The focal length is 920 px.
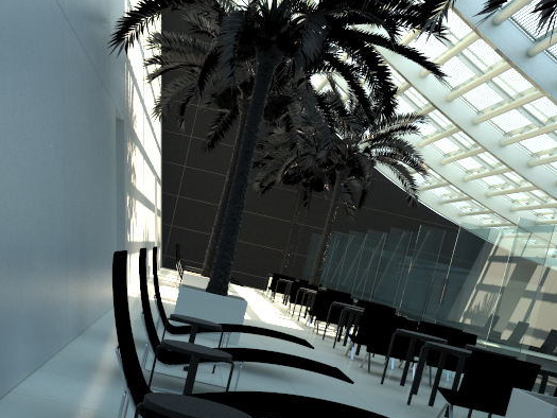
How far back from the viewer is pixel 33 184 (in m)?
7.39

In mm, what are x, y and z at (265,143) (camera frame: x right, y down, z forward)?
(-406, -1870, 27935)

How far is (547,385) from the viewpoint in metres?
12.2

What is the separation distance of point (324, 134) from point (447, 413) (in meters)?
9.47

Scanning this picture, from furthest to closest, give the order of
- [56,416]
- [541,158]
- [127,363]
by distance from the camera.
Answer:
[541,158] → [56,416] → [127,363]

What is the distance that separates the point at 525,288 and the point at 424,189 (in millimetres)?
24475

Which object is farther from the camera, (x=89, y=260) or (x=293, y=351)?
(x=293, y=351)

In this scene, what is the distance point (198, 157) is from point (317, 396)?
29.1 metres

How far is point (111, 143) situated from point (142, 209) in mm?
8981

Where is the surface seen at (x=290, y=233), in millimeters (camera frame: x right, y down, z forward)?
(423, 971, 35453)

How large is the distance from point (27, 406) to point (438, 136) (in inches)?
990

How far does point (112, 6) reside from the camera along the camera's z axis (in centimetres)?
1520

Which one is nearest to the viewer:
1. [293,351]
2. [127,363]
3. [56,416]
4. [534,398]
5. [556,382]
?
[127,363]

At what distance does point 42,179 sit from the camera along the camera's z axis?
7877 mm

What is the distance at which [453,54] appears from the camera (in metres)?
23.3

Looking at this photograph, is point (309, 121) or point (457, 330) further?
point (309, 121)

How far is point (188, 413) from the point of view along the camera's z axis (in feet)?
14.0

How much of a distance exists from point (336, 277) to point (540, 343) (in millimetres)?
17668

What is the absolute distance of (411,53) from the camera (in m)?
14.2

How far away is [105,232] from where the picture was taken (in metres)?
13.5

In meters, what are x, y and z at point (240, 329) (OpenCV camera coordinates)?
(-0.44, 1.39, 10.67)

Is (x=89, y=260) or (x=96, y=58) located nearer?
(x=89, y=260)

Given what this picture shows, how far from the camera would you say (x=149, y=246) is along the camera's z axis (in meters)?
27.0
